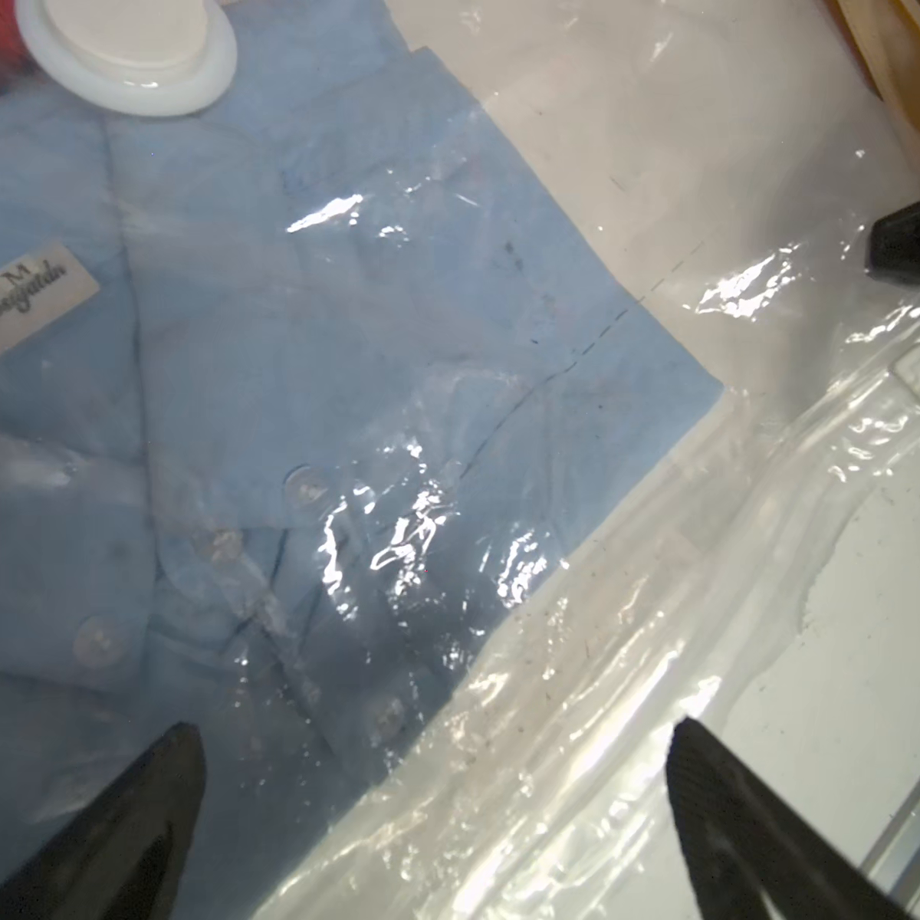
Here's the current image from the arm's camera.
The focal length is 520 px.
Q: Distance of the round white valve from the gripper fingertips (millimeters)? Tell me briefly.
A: Close to 163 mm.
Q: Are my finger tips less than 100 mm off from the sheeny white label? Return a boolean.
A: false
